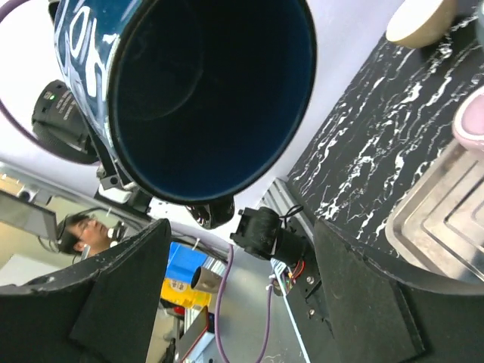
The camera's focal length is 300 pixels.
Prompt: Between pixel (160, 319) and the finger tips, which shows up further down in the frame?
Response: Pixel (160, 319) is further down in the frame.

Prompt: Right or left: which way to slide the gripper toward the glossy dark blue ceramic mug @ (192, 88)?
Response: Confirmed: left.

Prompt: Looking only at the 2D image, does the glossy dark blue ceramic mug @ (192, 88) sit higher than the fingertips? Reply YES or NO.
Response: YES.

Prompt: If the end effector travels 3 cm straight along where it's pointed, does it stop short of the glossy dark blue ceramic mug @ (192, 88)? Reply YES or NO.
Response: YES

